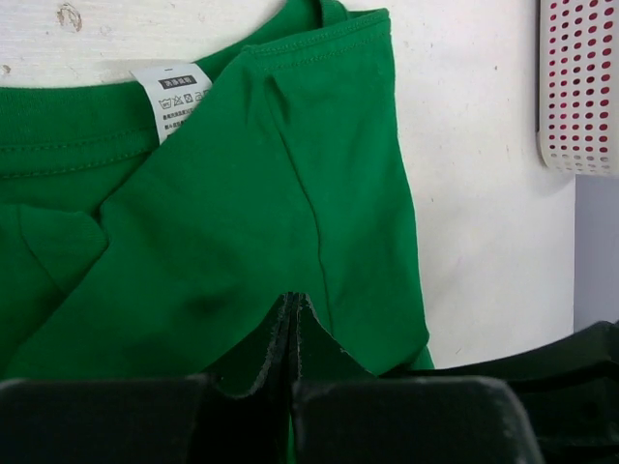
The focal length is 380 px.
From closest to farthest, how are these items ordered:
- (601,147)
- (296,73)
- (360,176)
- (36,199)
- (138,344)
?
(36,199) < (138,344) < (296,73) < (360,176) < (601,147)

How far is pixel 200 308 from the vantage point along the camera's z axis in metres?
0.158

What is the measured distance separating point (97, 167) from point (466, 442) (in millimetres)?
136

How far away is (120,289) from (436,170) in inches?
9.23

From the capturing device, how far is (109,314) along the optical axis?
131mm

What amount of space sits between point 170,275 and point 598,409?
0.165m

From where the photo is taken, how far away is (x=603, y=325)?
0.154m

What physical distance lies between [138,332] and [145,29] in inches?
4.41

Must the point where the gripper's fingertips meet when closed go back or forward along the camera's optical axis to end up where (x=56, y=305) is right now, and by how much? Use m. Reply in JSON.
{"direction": "back", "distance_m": 0.026}

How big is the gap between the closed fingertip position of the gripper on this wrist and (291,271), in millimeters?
42

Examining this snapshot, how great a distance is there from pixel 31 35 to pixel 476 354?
0.395 metres

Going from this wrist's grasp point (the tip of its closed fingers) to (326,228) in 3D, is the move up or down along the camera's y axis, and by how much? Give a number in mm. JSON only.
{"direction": "up", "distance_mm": 28}

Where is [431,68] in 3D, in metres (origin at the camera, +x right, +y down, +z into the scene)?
(0.084, -0.121, 0.272)

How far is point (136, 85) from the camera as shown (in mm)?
135

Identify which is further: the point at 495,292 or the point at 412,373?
the point at 495,292

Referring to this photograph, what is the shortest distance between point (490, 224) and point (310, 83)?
261 mm

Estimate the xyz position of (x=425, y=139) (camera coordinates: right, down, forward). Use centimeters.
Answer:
(7.9, -6.9, 27.3)

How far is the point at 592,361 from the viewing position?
0.146 metres

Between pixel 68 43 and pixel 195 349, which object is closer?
pixel 68 43

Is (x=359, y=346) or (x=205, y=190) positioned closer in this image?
(x=205, y=190)

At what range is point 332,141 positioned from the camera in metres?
0.194

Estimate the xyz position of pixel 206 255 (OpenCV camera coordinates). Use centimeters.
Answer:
(-4.5, 0.8, 15.6)

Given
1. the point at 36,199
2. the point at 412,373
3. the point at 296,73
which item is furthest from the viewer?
the point at 412,373

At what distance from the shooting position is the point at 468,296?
0.344m

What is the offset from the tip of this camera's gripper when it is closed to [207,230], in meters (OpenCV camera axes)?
(-0.036, -0.026, 0.005)

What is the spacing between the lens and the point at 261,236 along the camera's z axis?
173 mm

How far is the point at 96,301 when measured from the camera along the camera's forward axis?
12.8 centimetres
